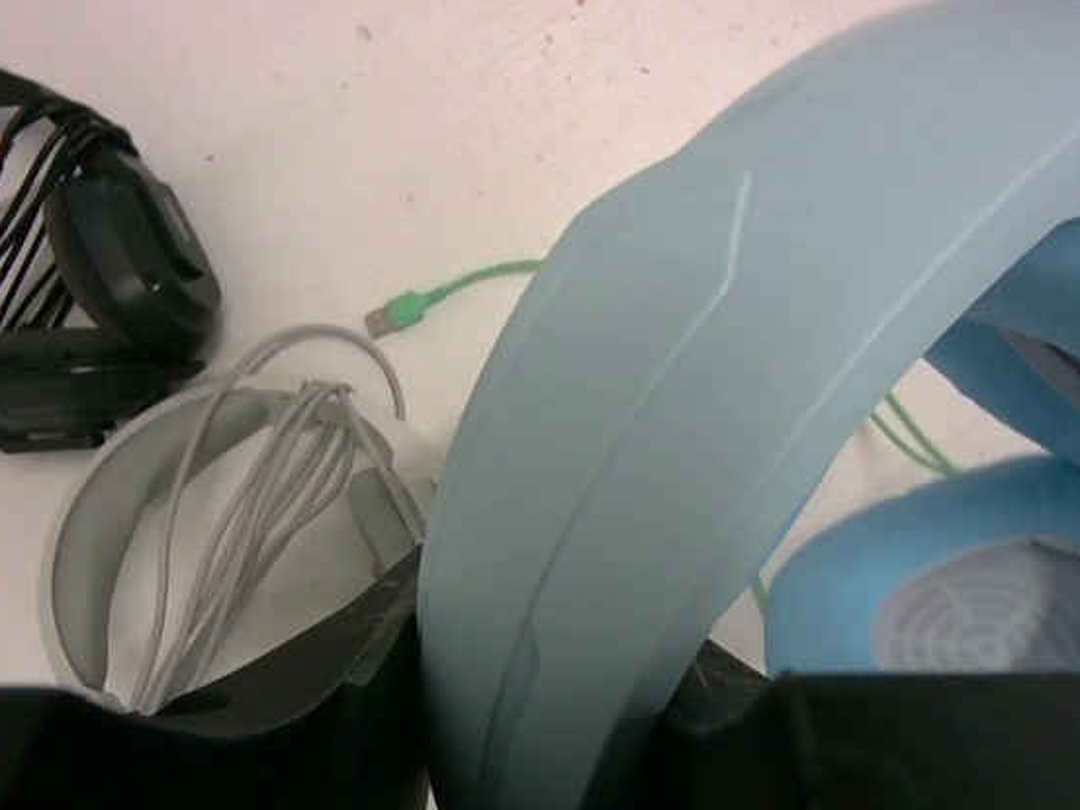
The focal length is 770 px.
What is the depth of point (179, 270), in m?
0.336
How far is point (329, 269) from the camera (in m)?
0.383
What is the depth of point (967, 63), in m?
0.070
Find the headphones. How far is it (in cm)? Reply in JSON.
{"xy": [24, 384], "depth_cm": 31.7}
